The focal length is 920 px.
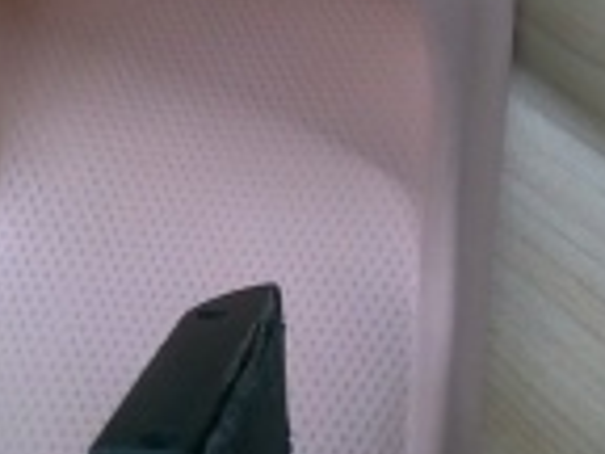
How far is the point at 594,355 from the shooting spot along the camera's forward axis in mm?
166

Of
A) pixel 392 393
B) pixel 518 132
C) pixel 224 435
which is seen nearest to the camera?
pixel 224 435

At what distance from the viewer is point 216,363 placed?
8.4 cm

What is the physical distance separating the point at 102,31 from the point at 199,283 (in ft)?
0.17

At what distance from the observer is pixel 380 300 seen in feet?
0.47

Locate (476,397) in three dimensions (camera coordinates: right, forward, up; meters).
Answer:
(0.029, 0.150, -0.029)

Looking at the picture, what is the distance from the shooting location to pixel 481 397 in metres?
0.15

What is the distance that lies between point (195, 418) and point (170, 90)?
0.10m

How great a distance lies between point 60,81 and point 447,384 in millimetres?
83

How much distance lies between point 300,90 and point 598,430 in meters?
0.08

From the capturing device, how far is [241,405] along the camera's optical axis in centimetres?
8.1

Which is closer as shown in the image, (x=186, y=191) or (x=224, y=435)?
(x=224, y=435)

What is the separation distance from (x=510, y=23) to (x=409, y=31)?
0.02 metres

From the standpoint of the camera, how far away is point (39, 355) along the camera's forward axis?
14.8 cm

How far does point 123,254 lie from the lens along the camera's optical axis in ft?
0.50

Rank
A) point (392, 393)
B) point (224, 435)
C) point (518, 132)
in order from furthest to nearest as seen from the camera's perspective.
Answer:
point (518, 132) → point (392, 393) → point (224, 435)

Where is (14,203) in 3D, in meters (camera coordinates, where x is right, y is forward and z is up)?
(-0.045, 0.155, 0.003)

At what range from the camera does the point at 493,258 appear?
17.1 centimetres

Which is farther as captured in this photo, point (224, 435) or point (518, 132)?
point (518, 132)

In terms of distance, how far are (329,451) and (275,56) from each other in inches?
2.74

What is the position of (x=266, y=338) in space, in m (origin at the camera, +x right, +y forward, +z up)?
(-0.003, 0.093, -0.011)

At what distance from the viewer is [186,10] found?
171 mm

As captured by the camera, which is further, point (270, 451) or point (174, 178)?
point (174, 178)
